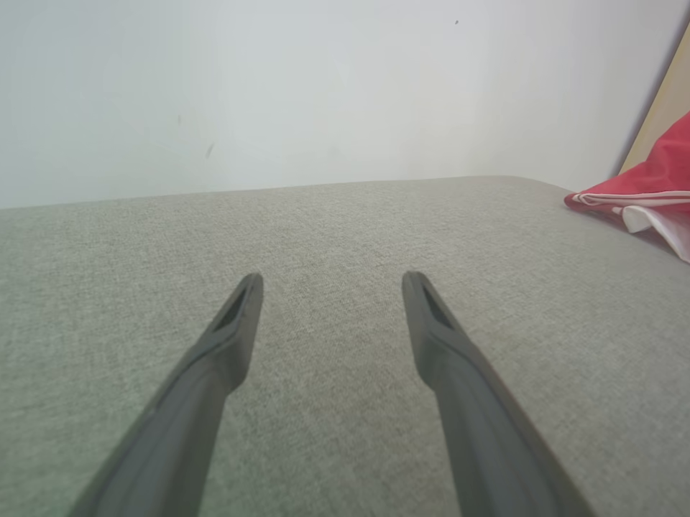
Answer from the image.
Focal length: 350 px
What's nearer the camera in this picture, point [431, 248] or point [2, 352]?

point [2, 352]

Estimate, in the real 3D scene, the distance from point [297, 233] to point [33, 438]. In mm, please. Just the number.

149

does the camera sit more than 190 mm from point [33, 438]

nope

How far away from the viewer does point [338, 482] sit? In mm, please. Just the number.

87

